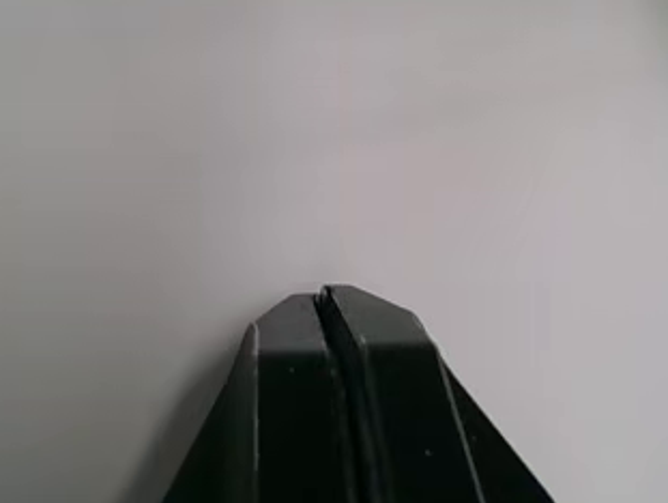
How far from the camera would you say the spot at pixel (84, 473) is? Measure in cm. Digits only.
8.5

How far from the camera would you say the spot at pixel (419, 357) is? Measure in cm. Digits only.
7.4

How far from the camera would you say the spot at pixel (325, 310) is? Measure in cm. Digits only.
8.9

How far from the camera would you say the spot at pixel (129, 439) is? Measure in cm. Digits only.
8.8

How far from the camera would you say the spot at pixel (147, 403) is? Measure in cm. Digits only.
9.1

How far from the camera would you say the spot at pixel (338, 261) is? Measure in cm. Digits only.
10.5

